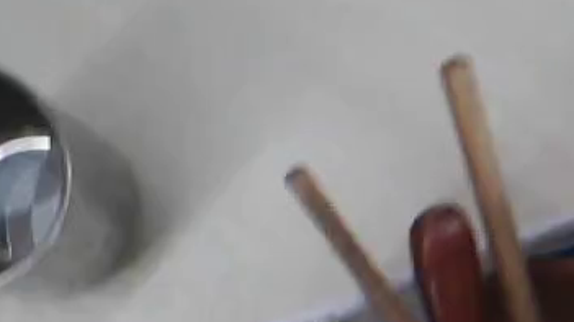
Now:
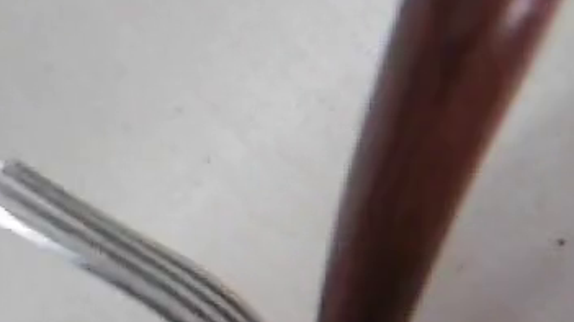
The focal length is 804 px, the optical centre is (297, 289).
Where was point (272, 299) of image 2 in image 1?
out of view
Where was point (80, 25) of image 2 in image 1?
out of view
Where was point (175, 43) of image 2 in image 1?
out of view
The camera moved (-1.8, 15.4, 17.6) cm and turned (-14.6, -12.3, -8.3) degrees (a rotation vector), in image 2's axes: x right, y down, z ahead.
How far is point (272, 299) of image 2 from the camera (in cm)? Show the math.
Match in image 1: out of view, so can't triangulate
Depth by eye ~ 16.1 cm
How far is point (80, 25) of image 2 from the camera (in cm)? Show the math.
Match in image 1: out of view, so can't triangulate
Depth by eye ~ 16.1 cm
